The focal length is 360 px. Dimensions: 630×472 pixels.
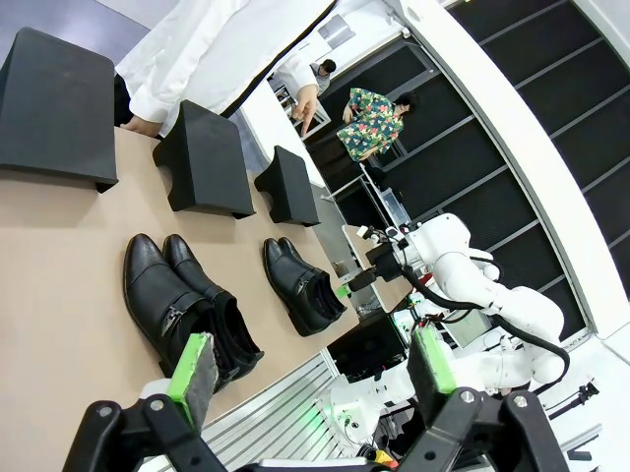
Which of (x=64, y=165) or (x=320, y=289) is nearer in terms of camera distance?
(x=64, y=165)

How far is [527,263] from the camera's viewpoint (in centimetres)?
389.3

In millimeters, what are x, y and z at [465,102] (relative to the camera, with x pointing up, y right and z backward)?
(1850, 2006, -4225)

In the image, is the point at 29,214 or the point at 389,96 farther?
the point at 389,96

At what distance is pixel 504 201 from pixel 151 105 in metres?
4.33

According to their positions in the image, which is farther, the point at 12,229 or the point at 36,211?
the point at 36,211

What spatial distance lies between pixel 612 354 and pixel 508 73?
11.469 feet

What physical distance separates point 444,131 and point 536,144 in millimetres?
1254

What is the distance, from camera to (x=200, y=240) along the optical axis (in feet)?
2.35

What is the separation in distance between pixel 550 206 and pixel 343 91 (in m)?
3.27

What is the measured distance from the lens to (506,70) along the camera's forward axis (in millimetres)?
3674

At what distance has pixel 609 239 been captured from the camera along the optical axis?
3176mm

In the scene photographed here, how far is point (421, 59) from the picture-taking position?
444.2 cm

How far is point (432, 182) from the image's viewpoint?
4.46 metres

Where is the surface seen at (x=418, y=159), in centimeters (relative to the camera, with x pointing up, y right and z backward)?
(108.7, 138.7, -453.1)

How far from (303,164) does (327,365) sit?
0.70 m

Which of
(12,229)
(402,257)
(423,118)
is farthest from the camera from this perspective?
(423,118)

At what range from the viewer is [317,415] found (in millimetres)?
958

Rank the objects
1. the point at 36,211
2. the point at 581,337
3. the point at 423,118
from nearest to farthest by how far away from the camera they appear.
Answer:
1. the point at 36,211
2. the point at 581,337
3. the point at 423,118

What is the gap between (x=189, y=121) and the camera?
0.70 m

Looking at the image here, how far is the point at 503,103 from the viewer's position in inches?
147.95

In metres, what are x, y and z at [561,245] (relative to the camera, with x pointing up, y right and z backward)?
(-0.045, 2.907, -3.504)

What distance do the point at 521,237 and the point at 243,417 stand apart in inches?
166.95
